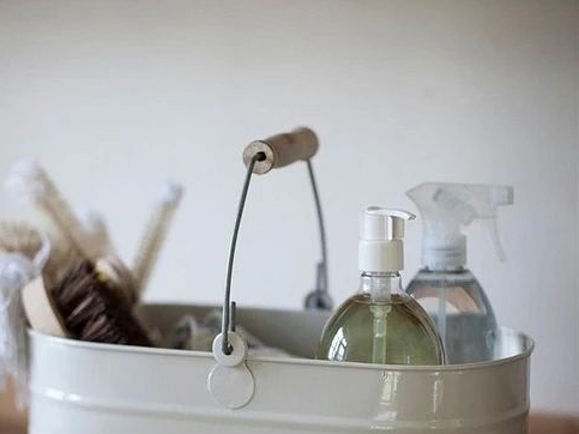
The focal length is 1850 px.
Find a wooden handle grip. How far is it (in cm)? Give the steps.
Position in the image: (282, 150)
Edge pixels: (245, 161), (317, 138)
Size in pixels = sqrt((317 - 245)^2 + (161 - 138)^2) = 76 px
Real size: about 5.7 cm
Depth = focal length * real size / size in pixels = 1850 * 5.7 / 76 = 138.8 cm
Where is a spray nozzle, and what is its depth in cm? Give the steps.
Position in the image: (454, 217)
Edge pixels: (423, 245), (510, 186)
Size in pixels = sqrt((510 - 423)^2 + (245 - 186)^2) = 105 px
Real size: about 8.2 cm
Depth = focal length * real size / size in pixels = 1850 * 8.2 / 105 = 144.5 cm
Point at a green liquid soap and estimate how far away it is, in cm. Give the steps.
Position in the image: (381, 305)
Edge pixels: (381, 209), (381, 363)
Size in pixels = 363 - 209 = 154 px
Real size: about 11.3 cm
Depth = focal length * real size / size in pixels = 1850 * 11.3 / 154 = 135.7 cm
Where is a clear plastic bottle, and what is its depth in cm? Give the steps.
Position in the image: (451, 267)
Edge pixels: (453, 184), (460, 363)
Size in pixels = sqrt((460 - 453)^2 + (363 - 184)^2) = 179 px
Real size: about 14.2 cm
Depth = focal length * real size / size in pixels = 1850 * 14.2 / 179 = 146.8 cm
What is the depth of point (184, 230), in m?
1.796
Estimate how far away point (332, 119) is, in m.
1.708
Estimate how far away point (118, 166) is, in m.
1.806
